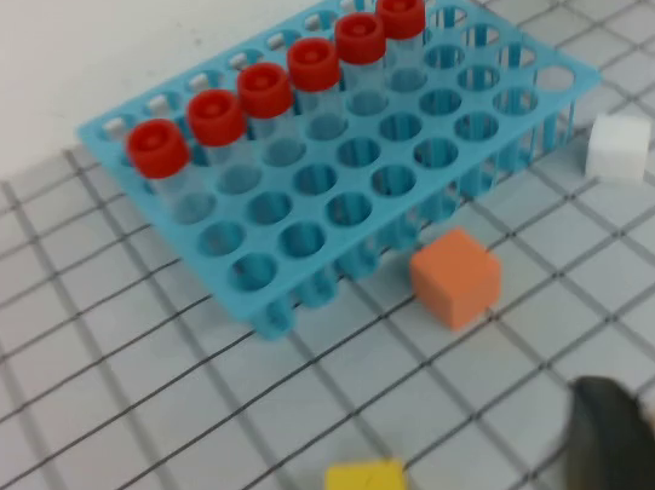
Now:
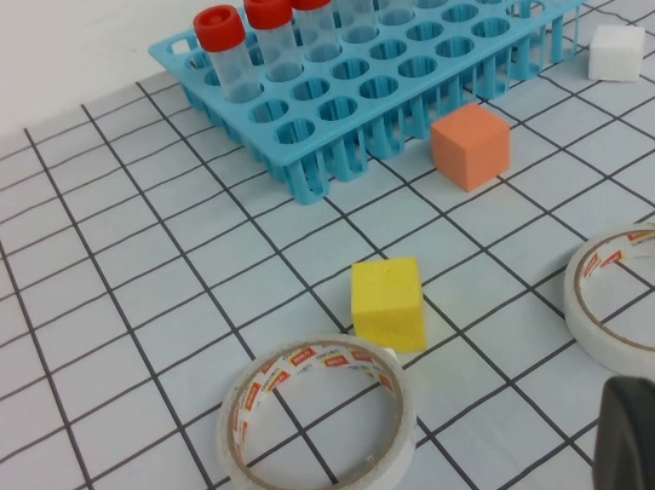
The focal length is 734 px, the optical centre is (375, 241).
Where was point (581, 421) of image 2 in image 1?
out of view
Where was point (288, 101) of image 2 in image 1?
[245, 224]
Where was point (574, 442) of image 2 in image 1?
out of view
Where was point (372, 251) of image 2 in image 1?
[347, 412]
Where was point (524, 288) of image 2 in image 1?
[522, 477]
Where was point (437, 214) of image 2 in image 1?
[419, 363]
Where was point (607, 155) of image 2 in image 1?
[609, 288]
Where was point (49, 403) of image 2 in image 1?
out of view
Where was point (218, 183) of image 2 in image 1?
[167, 305]
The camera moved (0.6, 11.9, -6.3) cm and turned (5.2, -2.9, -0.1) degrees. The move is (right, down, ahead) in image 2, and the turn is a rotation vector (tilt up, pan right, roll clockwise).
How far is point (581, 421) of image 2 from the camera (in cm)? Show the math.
Match in image 1: out of view, so can't triangulate
Estimated depth ≈ 33.6 cm
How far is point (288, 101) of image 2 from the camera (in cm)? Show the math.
Match in image 1: (245, 224)
Lens distortion: small
Corrected for the turn = (245, 224) rotated by (-5.2, 2.9, 0.1) degrees = (283, 290)
Disparity in y = 290 - 101 = 189 px
Pixels from centre = 290 - 241 = 49 px
Depth = (focal length * move down - pixels from centre * move ahead) / disparity = (734 * 11.9 - 49 * (-6.3)) / 189 = (8734.6 - (-308.7)) / 189 = 9043.3 / 189 = 47.8 cm
